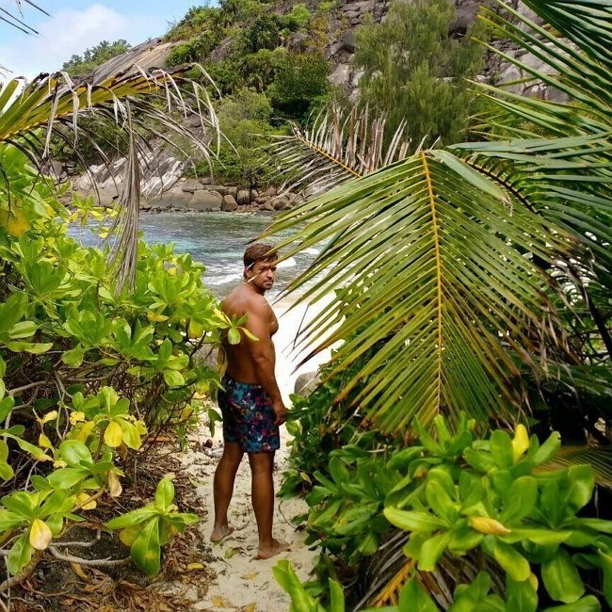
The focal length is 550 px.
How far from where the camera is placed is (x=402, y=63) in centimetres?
2936

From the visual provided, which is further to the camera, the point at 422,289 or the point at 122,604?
the point at 122,604

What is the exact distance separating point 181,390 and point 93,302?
71 centimetres

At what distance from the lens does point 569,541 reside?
31.6 inches

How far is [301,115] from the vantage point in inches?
1636

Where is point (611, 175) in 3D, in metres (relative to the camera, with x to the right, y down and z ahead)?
(0.85, -0.36, 1.52)

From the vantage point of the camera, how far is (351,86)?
39969mm

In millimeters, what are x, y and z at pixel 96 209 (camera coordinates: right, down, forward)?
(-1246, -574, 3258)

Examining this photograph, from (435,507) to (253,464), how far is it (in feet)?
7.21

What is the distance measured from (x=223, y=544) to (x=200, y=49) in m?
63.2

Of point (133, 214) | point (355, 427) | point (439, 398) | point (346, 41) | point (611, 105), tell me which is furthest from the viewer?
point (346, 41)

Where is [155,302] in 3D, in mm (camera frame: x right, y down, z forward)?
(-652, -14, 2377)

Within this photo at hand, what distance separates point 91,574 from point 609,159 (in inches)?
96.9

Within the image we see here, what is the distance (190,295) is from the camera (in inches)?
94.2

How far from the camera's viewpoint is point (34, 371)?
7.54 ft

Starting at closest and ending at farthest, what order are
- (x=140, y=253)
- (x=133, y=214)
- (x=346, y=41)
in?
(x=133, y=214), (x=140, y=253), (x=346, y=41)

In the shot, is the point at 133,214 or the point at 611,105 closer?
the point at 611,105

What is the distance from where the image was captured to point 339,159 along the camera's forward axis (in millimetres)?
2486

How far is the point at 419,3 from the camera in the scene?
29.4m

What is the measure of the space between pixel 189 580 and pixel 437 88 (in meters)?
27.7

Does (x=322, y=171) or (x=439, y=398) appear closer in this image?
(x=439, y=398)

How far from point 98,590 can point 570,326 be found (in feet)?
6.94

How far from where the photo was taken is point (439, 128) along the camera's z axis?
85.9 ft
